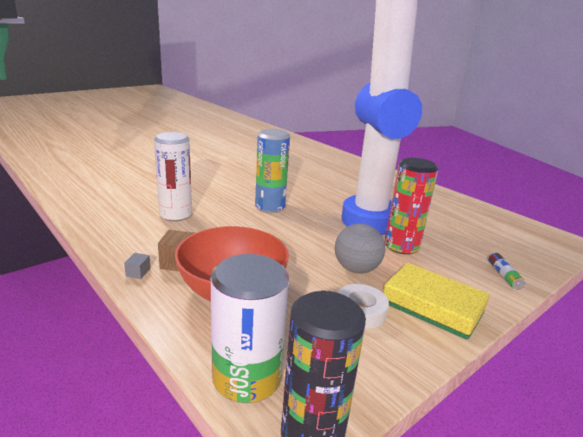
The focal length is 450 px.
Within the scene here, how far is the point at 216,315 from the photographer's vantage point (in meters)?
0.37

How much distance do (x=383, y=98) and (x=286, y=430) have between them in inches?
17.66

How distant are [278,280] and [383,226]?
375mm

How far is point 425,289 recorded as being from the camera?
53.9cm

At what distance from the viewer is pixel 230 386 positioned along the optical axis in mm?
391

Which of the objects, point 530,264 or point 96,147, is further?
point 96,147

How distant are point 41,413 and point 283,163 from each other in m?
0.94

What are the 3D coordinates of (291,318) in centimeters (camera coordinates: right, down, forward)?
(-0.1, 7.1, 31.5)

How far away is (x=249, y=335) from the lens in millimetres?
363

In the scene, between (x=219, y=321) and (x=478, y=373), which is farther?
(x=478, y=373)

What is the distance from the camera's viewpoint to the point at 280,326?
0.38 m

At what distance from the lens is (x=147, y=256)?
572mm

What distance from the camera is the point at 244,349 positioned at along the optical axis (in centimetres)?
36.9

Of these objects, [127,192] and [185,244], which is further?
[127,192]

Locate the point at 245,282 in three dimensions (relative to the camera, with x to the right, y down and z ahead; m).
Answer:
(-0.038, 0.052, 0.360)

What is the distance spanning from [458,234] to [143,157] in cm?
66.0

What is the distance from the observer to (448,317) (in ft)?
1.67
